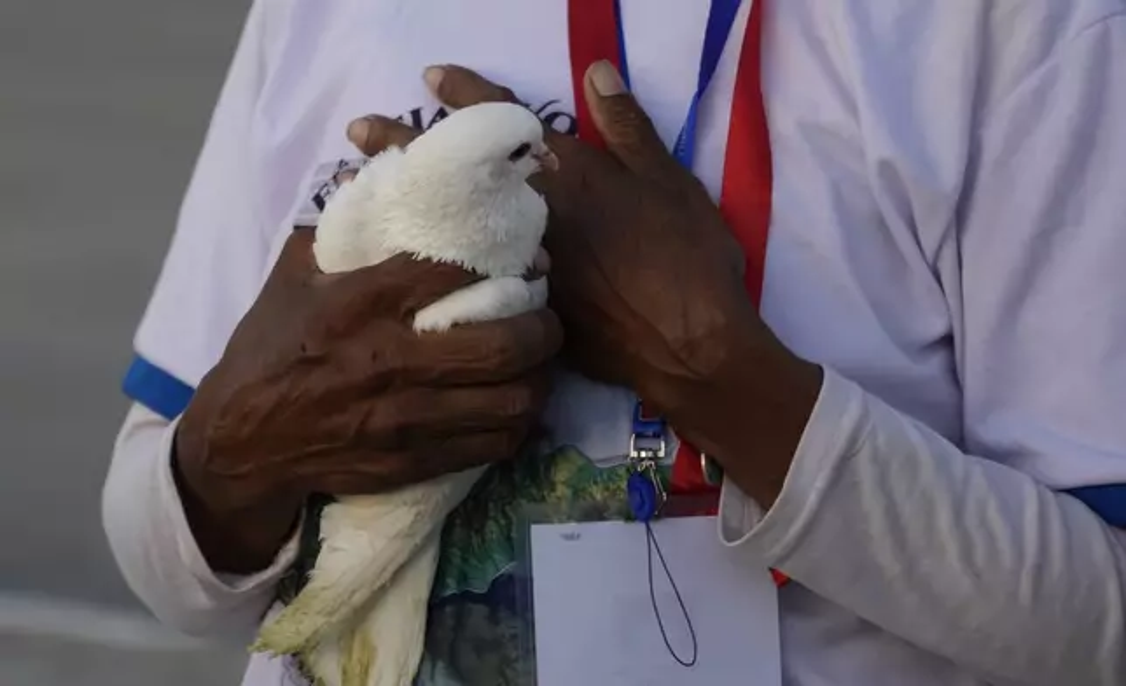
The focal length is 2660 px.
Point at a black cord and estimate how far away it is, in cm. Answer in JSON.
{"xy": [679, 601], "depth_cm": 107.0}
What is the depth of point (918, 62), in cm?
107.2
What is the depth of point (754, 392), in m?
1.036
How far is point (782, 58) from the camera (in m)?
1.095
